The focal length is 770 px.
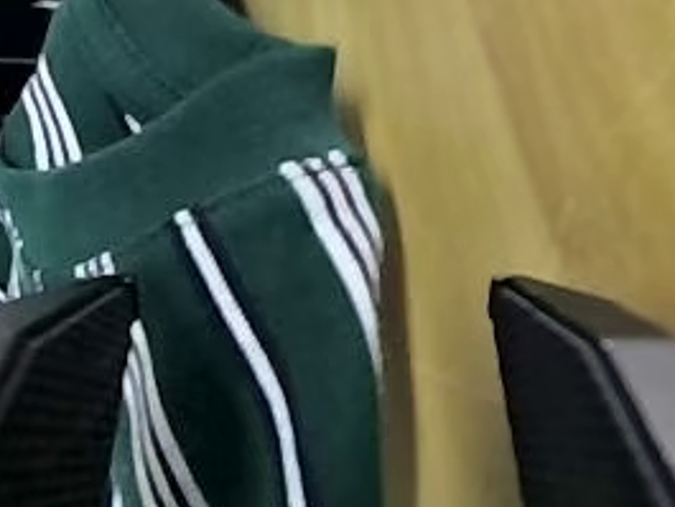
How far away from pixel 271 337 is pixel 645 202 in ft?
0.19

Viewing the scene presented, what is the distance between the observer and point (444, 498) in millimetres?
109

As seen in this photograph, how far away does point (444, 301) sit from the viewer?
11.7cm

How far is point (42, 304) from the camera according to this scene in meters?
0.08

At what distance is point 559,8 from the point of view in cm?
11.3

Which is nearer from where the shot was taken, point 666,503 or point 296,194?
point 666,503

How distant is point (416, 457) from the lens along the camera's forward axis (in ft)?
0.37

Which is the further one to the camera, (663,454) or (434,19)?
(434,19)

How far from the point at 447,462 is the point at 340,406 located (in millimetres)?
17

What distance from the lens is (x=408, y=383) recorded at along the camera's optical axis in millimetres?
115

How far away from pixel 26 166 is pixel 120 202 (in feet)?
0.17

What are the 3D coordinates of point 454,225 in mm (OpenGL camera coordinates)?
(18, 4, -118)

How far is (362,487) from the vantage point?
0.372 feet

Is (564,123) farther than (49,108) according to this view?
No

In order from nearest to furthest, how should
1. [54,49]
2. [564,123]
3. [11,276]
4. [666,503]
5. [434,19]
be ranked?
[666,503]
[564,123]
[434,19]
[54,49]
[11,276]

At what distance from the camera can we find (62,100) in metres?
0.17

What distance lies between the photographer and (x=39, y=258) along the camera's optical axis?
152 mm

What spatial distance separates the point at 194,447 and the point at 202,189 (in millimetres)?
44

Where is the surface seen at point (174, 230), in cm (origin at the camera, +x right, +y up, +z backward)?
(-2.8, 0.4, -13.1)

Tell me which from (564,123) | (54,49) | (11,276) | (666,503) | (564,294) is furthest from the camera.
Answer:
(11,276)

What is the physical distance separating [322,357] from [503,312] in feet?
0.10

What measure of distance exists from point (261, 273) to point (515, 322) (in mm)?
49

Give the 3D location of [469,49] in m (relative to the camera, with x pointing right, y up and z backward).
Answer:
(0.021, 0.033, -0.124)
